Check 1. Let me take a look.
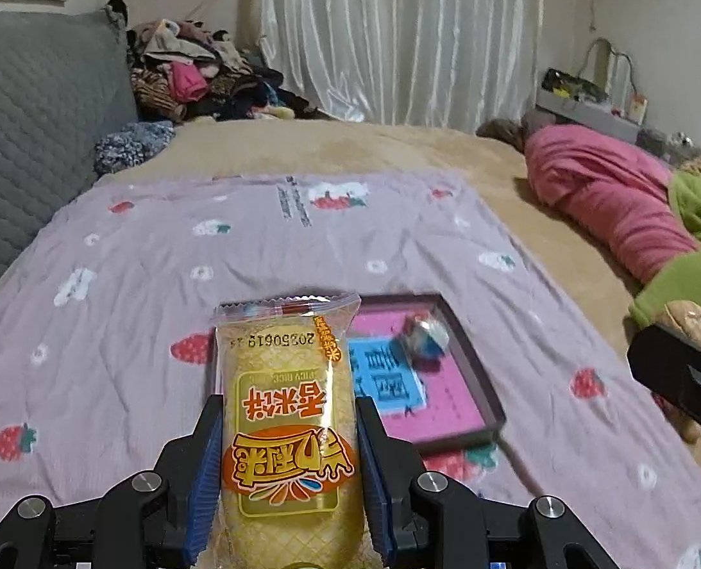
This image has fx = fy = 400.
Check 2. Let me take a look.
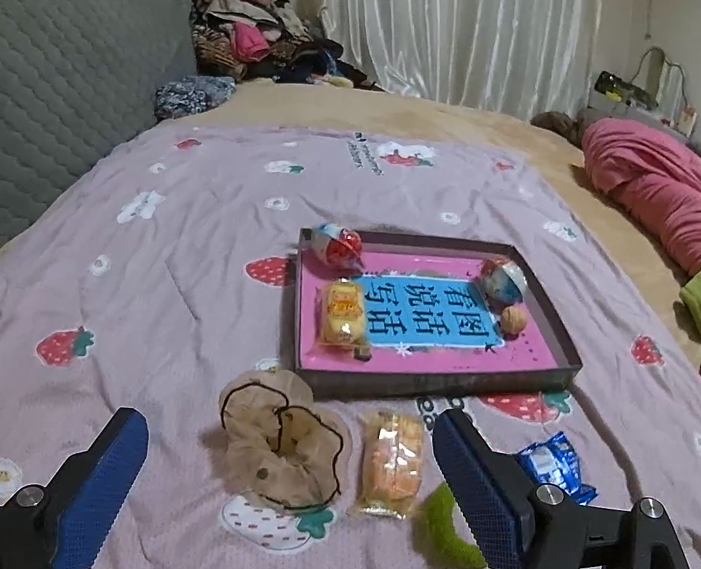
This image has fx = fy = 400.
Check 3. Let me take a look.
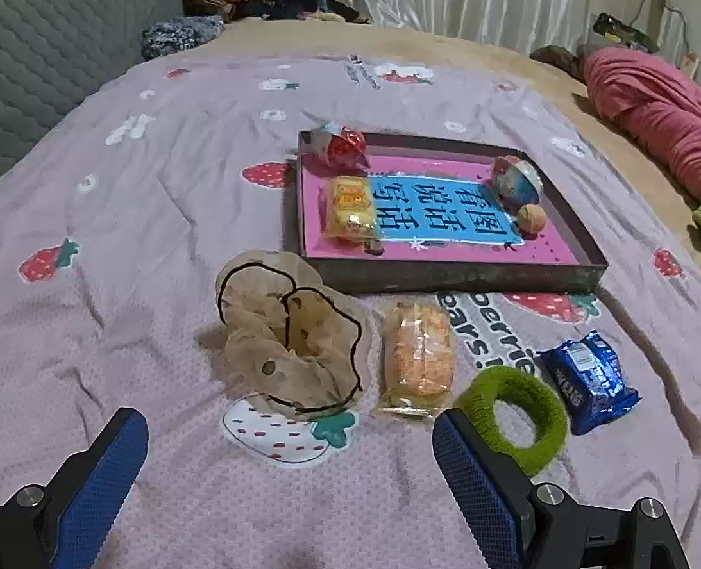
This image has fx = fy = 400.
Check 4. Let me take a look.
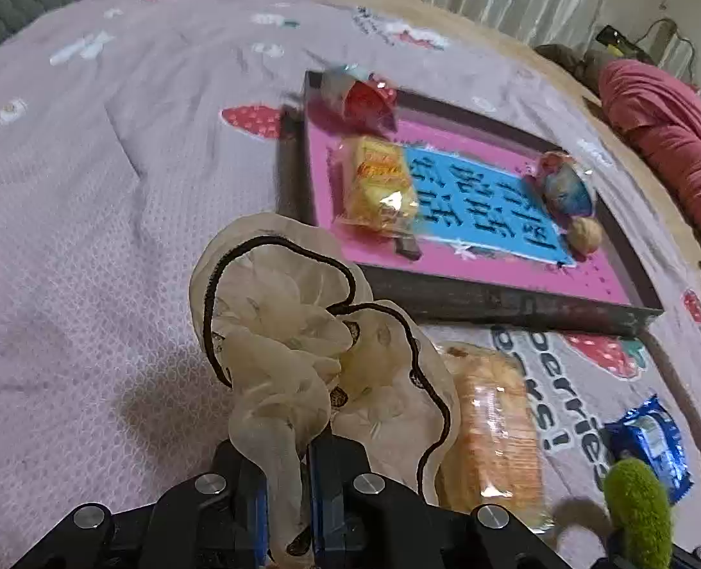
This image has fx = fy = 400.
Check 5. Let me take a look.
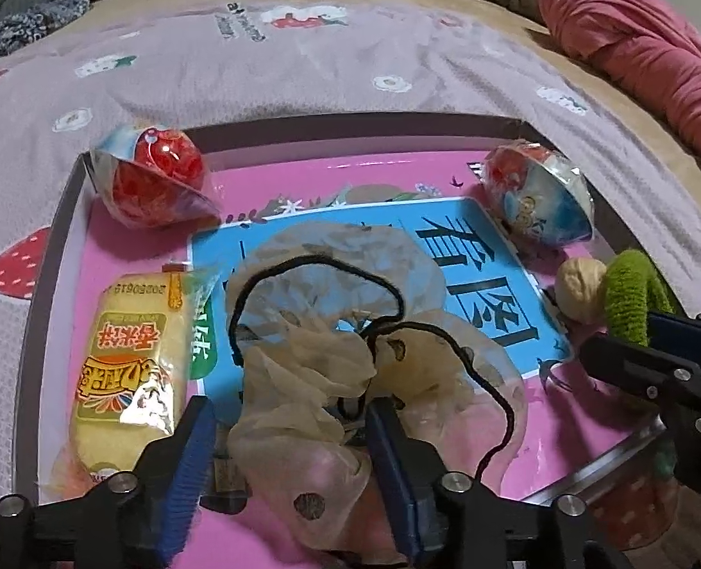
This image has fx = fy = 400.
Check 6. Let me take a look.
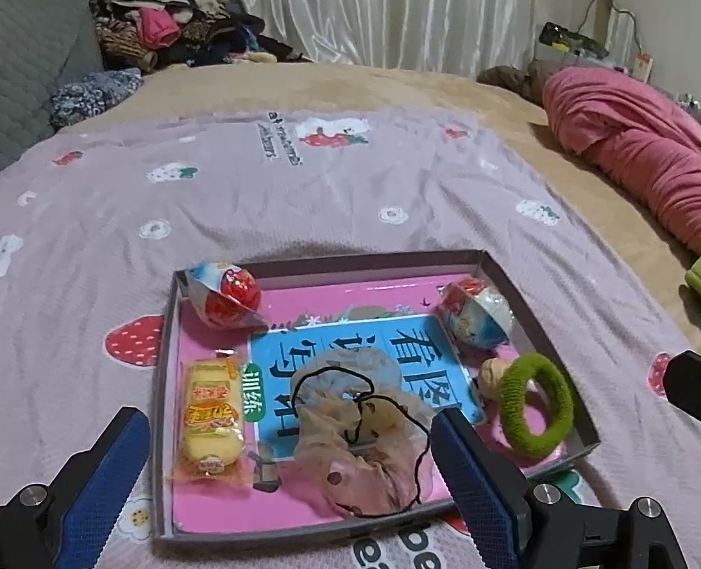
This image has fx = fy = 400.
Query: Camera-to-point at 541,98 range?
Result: 129.9 centimeters
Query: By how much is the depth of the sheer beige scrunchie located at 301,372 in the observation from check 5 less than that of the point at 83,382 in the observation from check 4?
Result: 2.1 centimeters
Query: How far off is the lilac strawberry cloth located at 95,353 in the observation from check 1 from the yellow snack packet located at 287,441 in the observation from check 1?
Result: 44.7 centimeters
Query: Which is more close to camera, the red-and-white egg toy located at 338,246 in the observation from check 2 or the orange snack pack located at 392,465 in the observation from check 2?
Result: the orange snack pack
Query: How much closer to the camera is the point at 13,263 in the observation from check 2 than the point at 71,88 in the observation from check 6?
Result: 42.7 centimeters
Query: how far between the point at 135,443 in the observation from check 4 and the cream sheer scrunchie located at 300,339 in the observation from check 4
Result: 8.0 centimeters
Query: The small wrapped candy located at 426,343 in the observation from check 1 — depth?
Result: 45.9 centimeters
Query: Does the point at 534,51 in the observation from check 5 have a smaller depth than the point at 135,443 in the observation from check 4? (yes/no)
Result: no
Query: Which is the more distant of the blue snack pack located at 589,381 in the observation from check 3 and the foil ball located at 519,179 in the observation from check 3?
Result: the foil ball
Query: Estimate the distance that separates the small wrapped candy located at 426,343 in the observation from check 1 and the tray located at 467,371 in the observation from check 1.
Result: 6.7 centimeters
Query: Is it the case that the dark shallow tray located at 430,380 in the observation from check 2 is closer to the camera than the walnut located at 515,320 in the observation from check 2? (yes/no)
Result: yes
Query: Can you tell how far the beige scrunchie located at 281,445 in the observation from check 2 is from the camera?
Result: 27.0 centimeters
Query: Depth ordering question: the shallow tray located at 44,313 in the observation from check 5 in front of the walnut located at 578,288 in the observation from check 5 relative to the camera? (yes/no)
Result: yes
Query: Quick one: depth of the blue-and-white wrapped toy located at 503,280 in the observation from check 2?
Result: 44.9 centimeters
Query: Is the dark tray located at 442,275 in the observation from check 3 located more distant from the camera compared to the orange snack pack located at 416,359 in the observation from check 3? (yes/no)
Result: yes
